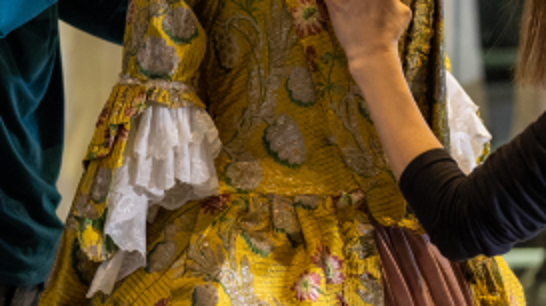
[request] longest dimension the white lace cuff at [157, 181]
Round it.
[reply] 0.3 m
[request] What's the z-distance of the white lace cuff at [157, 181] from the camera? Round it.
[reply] 1.8 m
